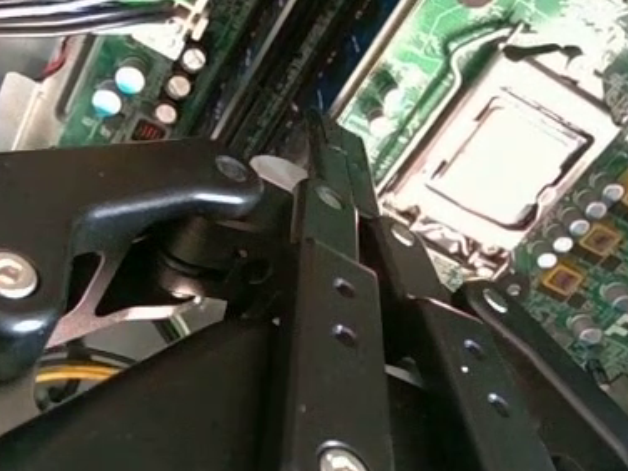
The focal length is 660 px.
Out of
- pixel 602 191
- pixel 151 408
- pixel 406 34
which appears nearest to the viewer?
pixel 151 408

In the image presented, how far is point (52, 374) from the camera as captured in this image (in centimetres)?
20.4

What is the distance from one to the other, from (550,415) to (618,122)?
118 mm

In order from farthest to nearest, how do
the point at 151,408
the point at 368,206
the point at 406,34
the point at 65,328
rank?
the point at 406,34 > the point at 368,206 > the point at 65,328 > the point at 151,408

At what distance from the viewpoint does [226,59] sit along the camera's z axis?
0.17 metres

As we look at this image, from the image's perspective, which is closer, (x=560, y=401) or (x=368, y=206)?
(x=560, y=401)

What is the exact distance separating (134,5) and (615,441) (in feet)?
0.39

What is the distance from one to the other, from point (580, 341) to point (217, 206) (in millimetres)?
177

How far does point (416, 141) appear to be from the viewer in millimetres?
195

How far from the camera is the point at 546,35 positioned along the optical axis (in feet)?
0.59

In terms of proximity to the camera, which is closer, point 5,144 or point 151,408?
point 151,408

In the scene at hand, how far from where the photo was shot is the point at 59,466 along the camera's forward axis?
0.06 metres

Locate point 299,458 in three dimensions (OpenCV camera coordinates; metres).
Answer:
(-0.001, 0.022, 0.066)

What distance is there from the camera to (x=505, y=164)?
0.20m

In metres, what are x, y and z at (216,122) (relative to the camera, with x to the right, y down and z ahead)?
(-0.026, -0.030, 0.171)

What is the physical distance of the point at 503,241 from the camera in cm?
21.4

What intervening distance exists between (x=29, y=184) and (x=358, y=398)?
51mm

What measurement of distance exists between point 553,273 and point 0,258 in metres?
0.18

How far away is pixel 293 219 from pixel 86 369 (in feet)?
0.41

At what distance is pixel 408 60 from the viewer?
0.18 metres

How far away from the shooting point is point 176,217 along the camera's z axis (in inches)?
4.18

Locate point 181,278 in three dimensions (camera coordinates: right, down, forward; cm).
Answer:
(-2.3, 0.7, 11.3)

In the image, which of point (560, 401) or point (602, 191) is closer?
point (560, 401)
